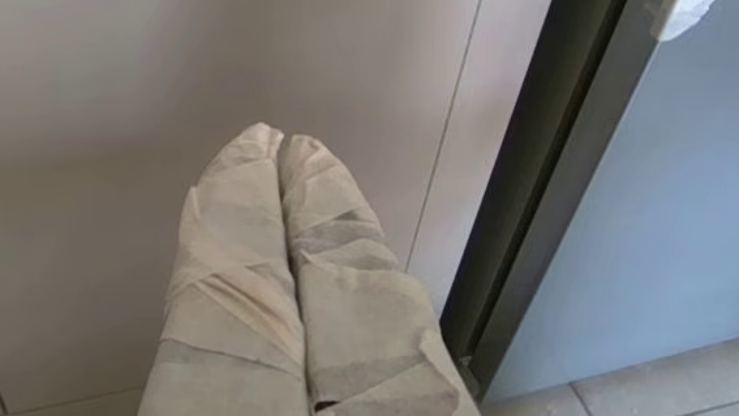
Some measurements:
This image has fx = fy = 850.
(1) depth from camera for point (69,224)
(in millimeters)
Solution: 686
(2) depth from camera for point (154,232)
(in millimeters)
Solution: 734
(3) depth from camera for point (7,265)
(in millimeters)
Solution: 691
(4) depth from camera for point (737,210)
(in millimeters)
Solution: 924
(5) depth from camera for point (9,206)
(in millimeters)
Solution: 642
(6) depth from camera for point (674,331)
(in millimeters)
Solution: 1117
